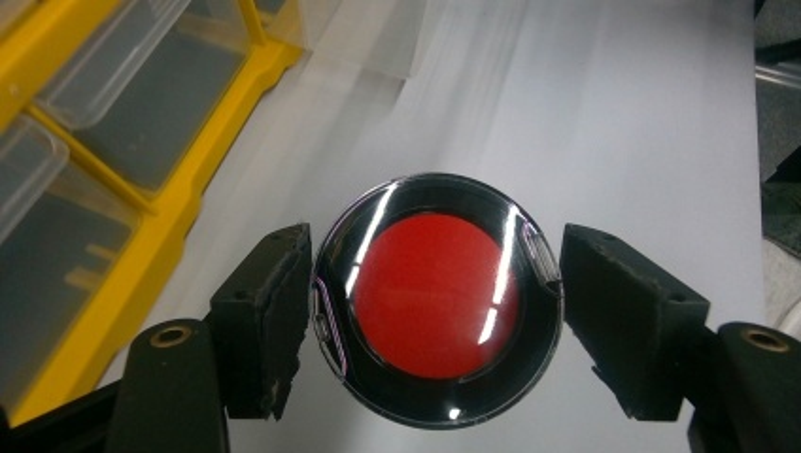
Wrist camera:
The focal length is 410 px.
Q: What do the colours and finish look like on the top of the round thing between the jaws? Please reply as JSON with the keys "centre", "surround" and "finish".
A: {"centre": "red", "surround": "black", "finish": "shiny"}
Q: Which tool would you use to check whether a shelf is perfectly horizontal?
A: A spirit level
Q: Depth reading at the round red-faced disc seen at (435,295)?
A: 8.3 cm
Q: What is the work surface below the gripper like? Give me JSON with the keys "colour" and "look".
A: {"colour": "pale grey-white", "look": "smooth and plain"}
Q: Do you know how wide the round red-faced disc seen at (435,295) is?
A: 3.2 cm
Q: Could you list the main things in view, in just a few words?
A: Round red-and-black object, black gripper jaws, yellow rack with clear bins, pale tabletop
